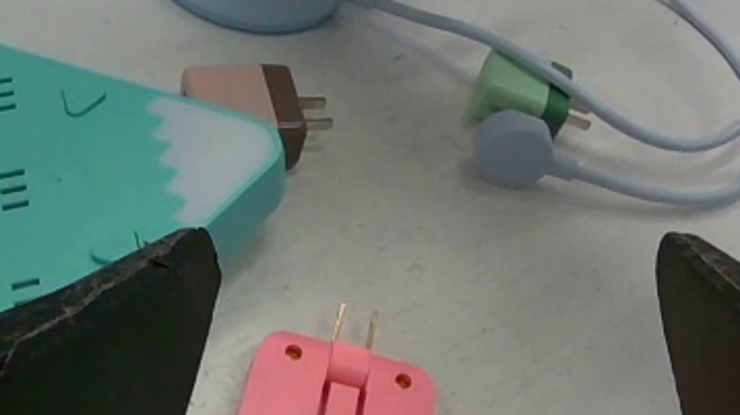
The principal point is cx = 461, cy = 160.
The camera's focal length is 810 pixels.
**Estimate the position of the teal power strip with respect to the gripper's fingertips: three numbers x, y, z in centimetres, camera axes x forward, y left, z up.**
(11.4, 12.8, 1.4)

